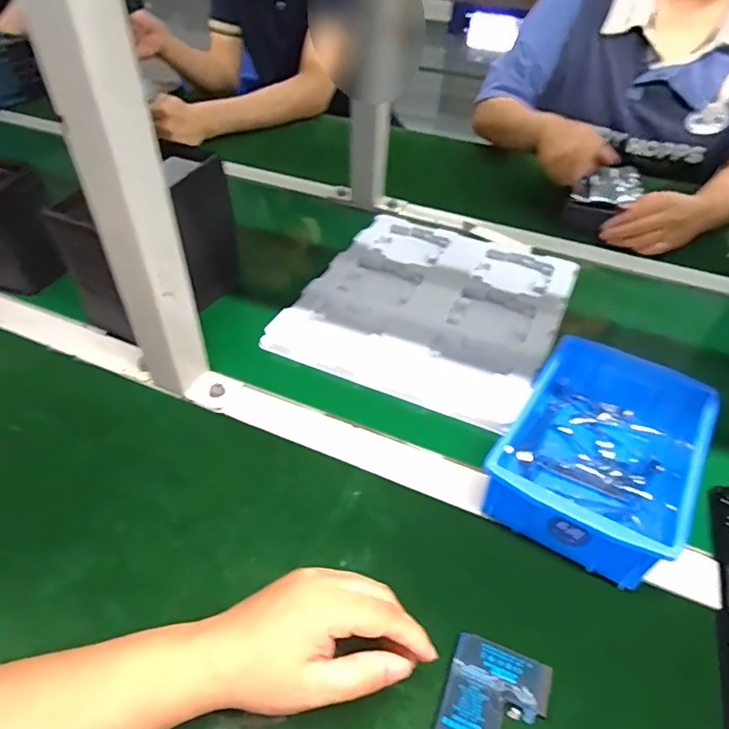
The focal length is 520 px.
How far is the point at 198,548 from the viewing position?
38.0 centimetres

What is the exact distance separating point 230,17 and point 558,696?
131.5 centimetres

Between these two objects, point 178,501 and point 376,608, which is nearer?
point 376,608

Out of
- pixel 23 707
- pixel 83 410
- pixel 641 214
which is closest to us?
pixel 23 707

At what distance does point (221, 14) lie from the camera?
1153 millimetres

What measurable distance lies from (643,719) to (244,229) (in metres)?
1.211

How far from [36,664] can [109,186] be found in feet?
0.996

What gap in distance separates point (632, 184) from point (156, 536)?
2.608ft

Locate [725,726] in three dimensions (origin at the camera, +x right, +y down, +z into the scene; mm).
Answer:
(222, 223, 309)

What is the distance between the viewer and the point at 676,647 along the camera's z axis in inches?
13.75

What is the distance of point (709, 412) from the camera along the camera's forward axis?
43.2 cm

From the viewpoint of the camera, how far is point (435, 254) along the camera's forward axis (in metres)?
0.709

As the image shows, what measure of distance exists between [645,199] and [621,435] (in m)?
0.431

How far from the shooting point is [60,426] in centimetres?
45.9

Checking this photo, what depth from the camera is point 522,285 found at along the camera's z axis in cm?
66.9

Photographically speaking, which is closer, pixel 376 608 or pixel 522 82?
pixel 376 608

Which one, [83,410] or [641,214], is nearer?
[83,410]

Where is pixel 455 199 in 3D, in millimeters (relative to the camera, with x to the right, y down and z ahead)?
(171, -309, 1025)

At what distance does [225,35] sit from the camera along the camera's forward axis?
1168 mm

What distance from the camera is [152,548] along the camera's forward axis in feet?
1.237

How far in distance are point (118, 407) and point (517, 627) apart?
38.6 cm

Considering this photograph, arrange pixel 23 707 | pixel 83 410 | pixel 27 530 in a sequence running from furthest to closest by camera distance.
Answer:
pixel 83 410
pixel 27 530
pixel 23 707

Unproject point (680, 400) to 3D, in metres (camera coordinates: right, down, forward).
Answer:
(0.283, 0.034, 0.474)
